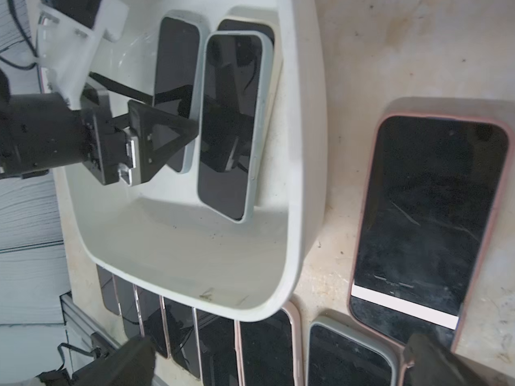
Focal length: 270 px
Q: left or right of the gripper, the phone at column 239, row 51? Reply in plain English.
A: To grasp the phone at column 239, row 51, the jaws have to slide left.
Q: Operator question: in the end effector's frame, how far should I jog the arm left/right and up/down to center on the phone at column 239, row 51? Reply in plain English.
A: The sideways and vertical offset from the gripper's axis to the phone at column 239, row 51 is 37 mm left and 77 mm up.
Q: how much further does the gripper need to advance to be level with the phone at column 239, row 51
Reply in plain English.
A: For the fingertips to be even with the phone at column 239, row 51, the arm must advance 179 mm.
